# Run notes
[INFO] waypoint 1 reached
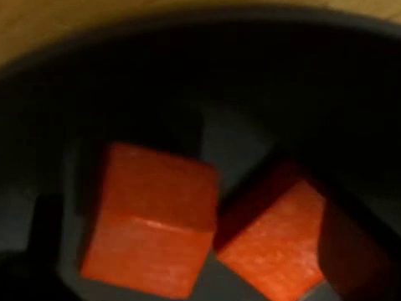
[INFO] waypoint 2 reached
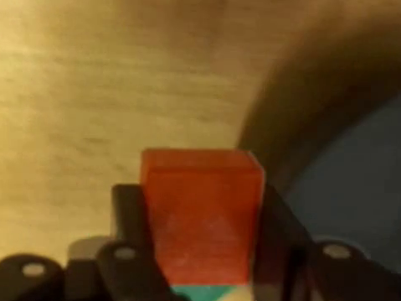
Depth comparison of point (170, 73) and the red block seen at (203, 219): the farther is point (170, 73).
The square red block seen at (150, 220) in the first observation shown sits 14.8 centimetres from the camera.
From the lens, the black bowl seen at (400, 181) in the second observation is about 31.6 centimetres away.
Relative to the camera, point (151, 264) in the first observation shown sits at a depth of 15.5 centimetres.
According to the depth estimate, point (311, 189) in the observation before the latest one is 16.6 centimetres from the camera.
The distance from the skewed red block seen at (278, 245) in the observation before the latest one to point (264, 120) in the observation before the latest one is 3.5 centimetres.
